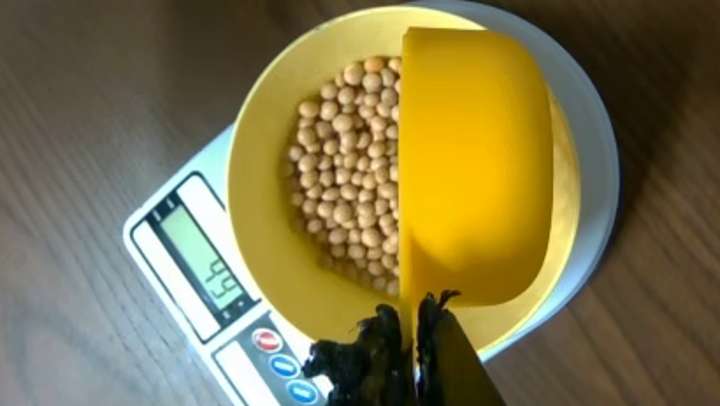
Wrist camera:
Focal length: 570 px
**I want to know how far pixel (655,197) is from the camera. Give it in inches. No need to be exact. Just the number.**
10

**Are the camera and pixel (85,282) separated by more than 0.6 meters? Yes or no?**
no

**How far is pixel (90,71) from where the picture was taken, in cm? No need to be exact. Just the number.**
31

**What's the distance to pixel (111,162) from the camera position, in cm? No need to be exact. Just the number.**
31

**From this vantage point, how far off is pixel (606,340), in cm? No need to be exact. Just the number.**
25

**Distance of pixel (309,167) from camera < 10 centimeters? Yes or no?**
no

